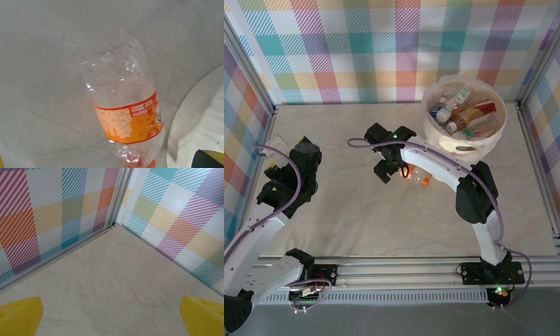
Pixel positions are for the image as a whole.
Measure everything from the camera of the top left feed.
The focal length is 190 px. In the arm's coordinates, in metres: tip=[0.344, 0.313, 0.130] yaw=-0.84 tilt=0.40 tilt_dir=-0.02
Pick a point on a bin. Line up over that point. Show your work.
Bin: pixel (216, 110)
Going straight down, the gripper lands at: (67, 106)
Gap right in the picture ≈ 0.134 m
Gap up in the picture ≈ -0.002 m
Picture right, in the arm's axes = (cos(yaw), sin(yaw)) = (cos(-0.84), sin(-0.84)) = (0.667, -0.745)
Picture up, in the arm's axes = (-sin(yaw), cos(yaw)) = (0.745, 0.667)
Move = gap right · picture right + gap up · picture up = 0.134 · (0.667, -0.745) + (-0.002) · (0.745, 0.667) = (0.088, -0.101) m
New position = tip + move = (0.344, 0.313) + (0.088, -0.101) = (0.432, 0.212) m
Length of the move = √(0.088² + (-0.101)²) = 0.134 m
Lined up already (within 0.02 m)? 0.134 ≥ 0.02, so no
